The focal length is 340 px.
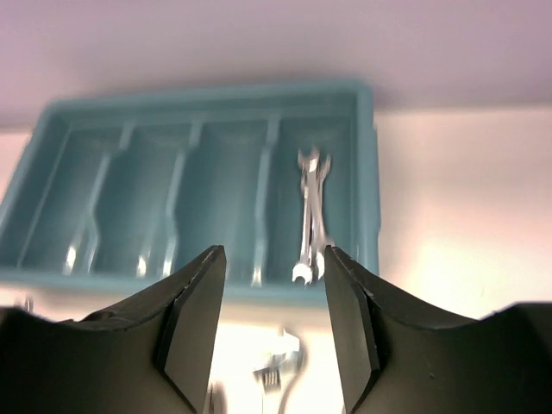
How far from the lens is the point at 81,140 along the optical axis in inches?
22.61

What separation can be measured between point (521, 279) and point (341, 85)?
12.68 inches

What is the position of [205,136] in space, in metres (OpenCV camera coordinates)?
(-0.103, -0.105, 0.519)

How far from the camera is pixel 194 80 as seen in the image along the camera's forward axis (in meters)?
0.535

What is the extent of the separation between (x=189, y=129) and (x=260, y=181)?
0.595ft

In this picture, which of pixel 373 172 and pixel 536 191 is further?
pixel 536 191

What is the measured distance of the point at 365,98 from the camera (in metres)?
0.428

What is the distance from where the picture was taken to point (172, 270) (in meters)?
0.426

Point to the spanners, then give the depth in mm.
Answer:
(316, 210), 454 mm

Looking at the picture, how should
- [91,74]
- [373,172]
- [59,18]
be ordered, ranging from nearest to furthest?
[373,172], [59,18], [91,74]

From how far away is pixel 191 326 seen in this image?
3.67 inches

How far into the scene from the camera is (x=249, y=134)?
0.528 m

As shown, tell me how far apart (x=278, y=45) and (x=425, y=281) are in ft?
1.189

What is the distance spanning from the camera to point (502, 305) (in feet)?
1.267

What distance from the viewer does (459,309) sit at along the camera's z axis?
39.3 cm

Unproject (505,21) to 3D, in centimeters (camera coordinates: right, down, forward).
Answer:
(27.4, -21.6, 39.6)

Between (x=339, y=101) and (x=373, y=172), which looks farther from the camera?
(x=339, y=101)

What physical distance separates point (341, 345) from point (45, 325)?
0.088m
